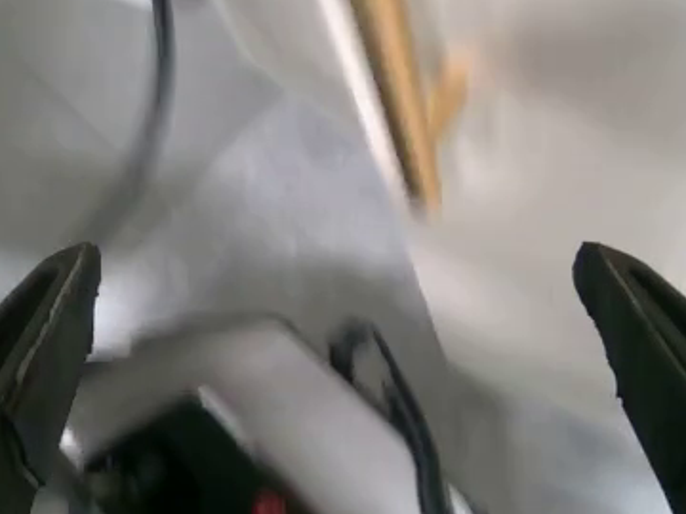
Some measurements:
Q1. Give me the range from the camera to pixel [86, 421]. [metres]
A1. 0.633 metres

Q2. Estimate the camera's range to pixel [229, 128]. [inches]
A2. 42.3 inches

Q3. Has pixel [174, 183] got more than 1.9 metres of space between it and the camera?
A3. No

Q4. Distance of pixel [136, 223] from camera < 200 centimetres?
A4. Yes

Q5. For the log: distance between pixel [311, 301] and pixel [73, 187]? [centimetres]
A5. 40.2 centimetres

